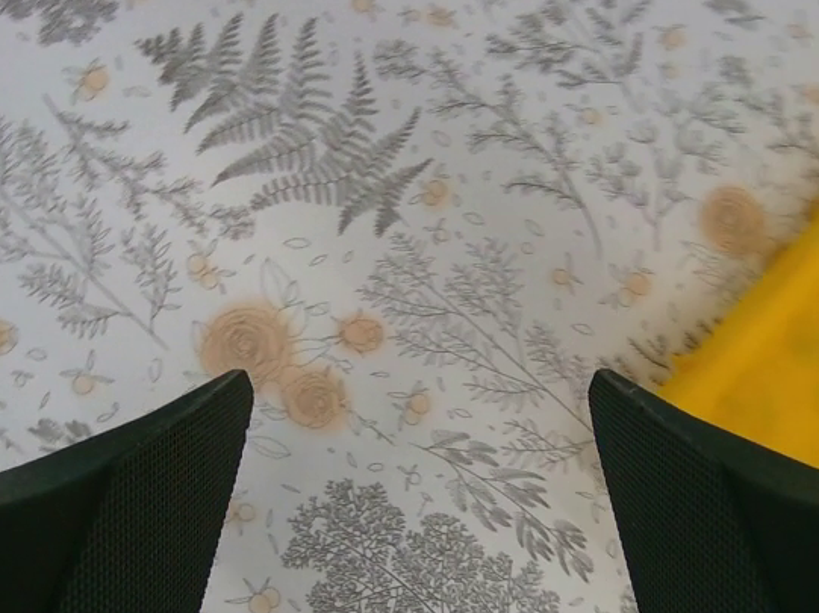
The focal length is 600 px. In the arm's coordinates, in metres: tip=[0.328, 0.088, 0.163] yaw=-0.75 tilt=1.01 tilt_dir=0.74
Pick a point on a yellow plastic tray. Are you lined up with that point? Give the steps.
Yellow plastic tray: pixel (803, 374)
Where the gripper would land if lowered vertically: (384, 384)
Offset right in the image ≈ 0.224 m
Offset up in the image ≈ 0.005 m
Image right, in the arm's axes = (cos(yaw), sin(yaw)) = (cos(-0.75), sin(-0.75)) = (0.732, -0.682)
Image up, in the arm's axes = (-sin(yaw), cos(yaw)) = (0.682, 0.732)
Move = offset right × image right + offset up × image up = 0.224 × (0.732, -0.682) + 0.005 × (0.682, 0.732) = (0.167, -0.149) m
Target = tip + move = (0.328, 0.088) + (0.167, -0.149) = (0.495, -0.061) m
Distance to move = √(0.167² + (-0.149)²) = 0.224 m
Lined up (within 0.02 m)? 0.224 ≥ 0.02, so no
